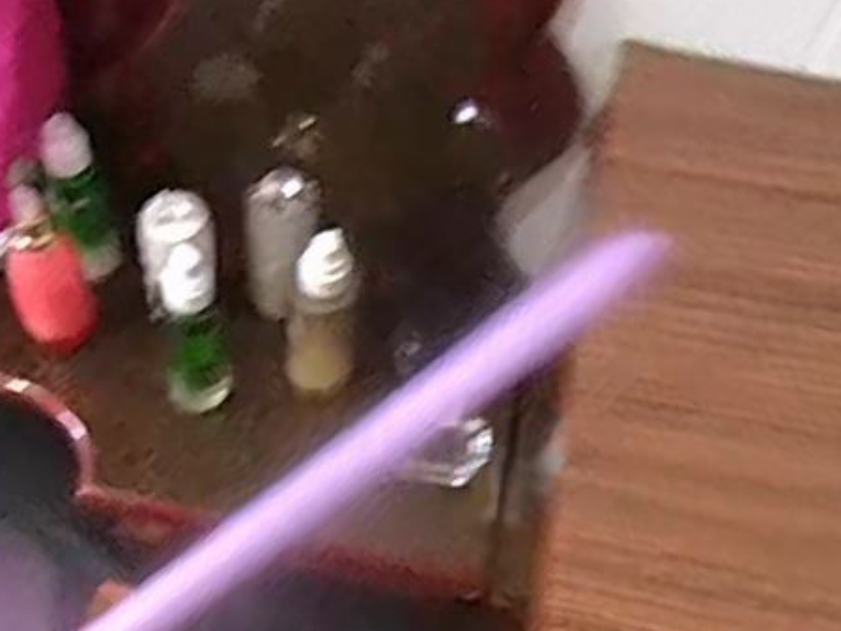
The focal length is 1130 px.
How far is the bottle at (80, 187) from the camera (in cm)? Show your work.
Endpoints: (50, 117), (106, 280)
Actual span ≈ 11.5 cm
Span in pixels = √((106 - 50)² + (280 - 117)²) = 172 px
Distance from the camera = focal length × actual span / span in pixels = 1130 × 11.5 / 172 = 75.6 cm
